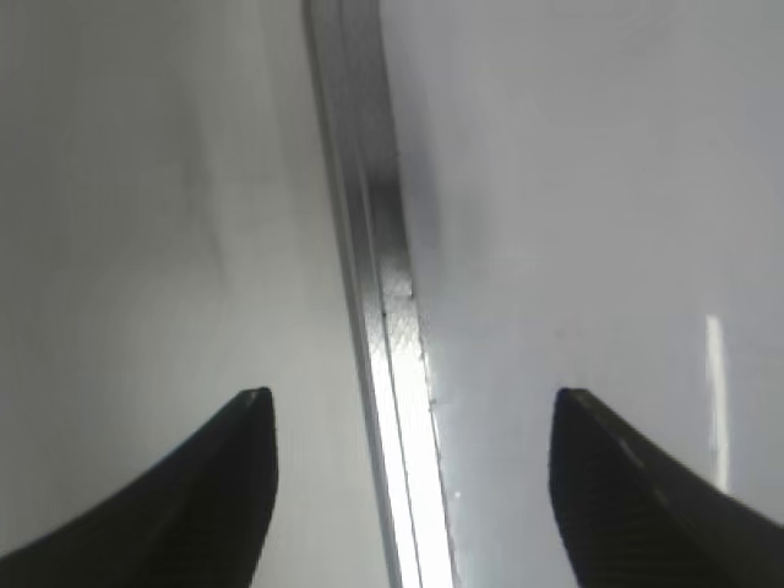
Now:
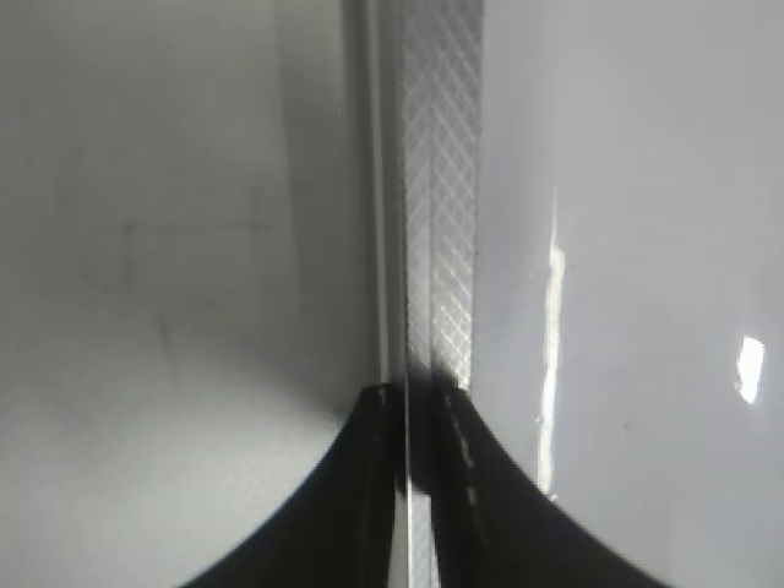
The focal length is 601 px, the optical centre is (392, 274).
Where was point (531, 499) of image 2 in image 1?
on the gripper
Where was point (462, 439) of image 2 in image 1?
on the gripper
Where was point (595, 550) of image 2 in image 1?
on the gripper
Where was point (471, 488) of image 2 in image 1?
on the gripper
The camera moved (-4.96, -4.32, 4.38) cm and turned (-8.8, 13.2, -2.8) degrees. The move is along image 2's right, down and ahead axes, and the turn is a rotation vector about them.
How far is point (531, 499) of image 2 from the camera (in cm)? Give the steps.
Match in image 1: it moves with the camera, so can't triangulate
Depth ≈ 8.0 cm
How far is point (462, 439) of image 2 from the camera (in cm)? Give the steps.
Match in image 1: it moves with the camera, so can't triangulate
Depth ≈ 9.6 cm
